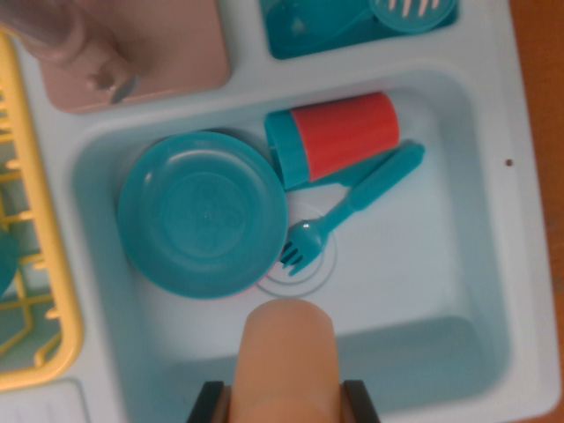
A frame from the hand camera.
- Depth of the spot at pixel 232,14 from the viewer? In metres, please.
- 0.255 m
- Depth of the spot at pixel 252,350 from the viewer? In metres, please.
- 0.150 m
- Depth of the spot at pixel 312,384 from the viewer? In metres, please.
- 0.131 m
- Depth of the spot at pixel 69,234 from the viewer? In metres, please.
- 0.265 m
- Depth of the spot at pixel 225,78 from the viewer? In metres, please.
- 0.246 m
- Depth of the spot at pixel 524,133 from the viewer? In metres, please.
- 0.262 m
